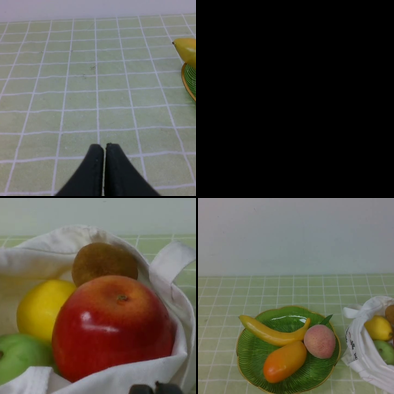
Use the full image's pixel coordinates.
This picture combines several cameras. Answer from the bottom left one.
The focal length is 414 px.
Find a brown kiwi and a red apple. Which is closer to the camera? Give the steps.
Brown kiwi: at (104, 261), depth: about 30.4 cm
Red apple: at (112, 325), depth: about 23.9 cm
Depths: 23.9 < 30.4
Closer: red apple
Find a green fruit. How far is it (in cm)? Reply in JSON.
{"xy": [4, 359], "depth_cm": 26.9}
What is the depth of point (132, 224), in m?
0.606
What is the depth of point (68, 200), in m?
0.598
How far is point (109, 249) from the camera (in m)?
0.319
